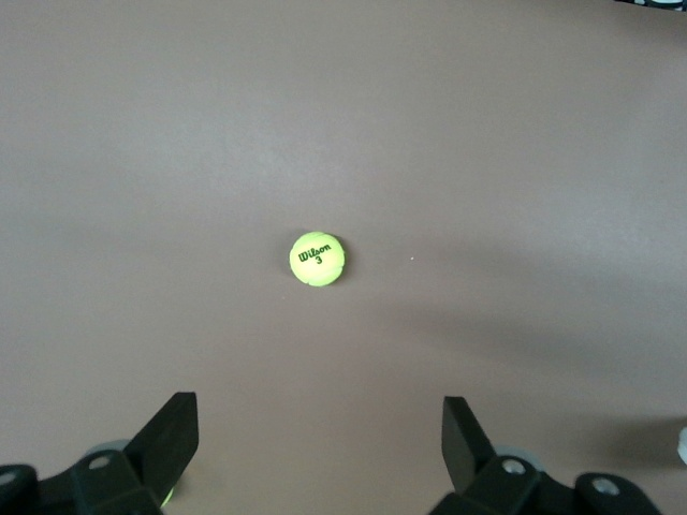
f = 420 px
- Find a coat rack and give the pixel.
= No coat rack in this image.
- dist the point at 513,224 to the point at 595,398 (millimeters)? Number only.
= 263
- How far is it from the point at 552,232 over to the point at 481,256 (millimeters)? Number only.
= 95
